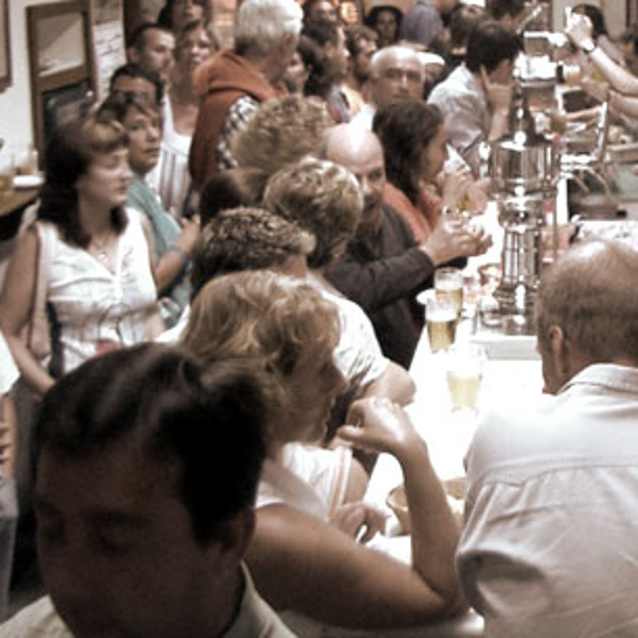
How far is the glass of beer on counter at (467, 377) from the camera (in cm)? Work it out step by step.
Endpoints: (466, 343), (462, 411)
Real size ≈ 15.8 cm
Size in the image = √((466 − 462)² + (411 − 343)²) = 68 px
Focal length ≈ 1610 px
Depth = focal length × real size / size in the image = 1610 × 15.8 / 68 = 374.1 cm
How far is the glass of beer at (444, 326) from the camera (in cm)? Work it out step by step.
Endpoints: (442, 292), (440, 352)
Real size ≈ 15.4 cm
Size in the image = √((442 − 440)² + (352 − 292)²) = 60 px
Depth = focal length × real size / size in the image = 1610 × 15.4 / 60 = 413.2 cm
